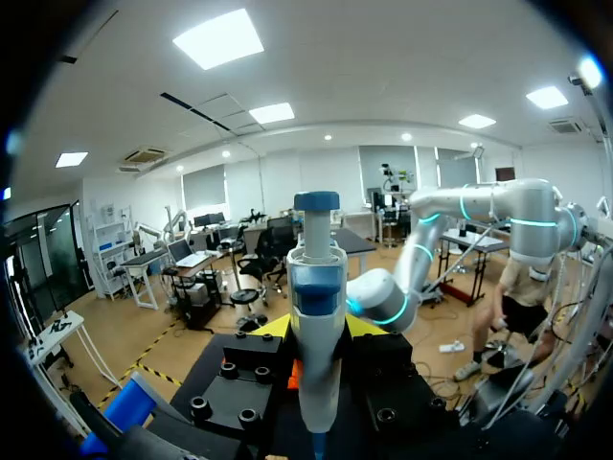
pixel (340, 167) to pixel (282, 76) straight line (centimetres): 353
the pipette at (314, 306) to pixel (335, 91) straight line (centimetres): 281
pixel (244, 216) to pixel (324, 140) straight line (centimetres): 287
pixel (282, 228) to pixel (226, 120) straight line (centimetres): 201
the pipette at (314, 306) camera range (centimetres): 8
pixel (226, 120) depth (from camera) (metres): 2.52
